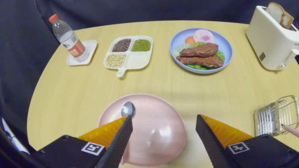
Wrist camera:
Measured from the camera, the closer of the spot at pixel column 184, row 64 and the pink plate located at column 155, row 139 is the pink plate located at column 155, row 139.
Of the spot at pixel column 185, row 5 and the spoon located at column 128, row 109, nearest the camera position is the spoon located at column 128, row 109.
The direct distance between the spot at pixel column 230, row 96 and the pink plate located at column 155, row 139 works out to 0.225 m.
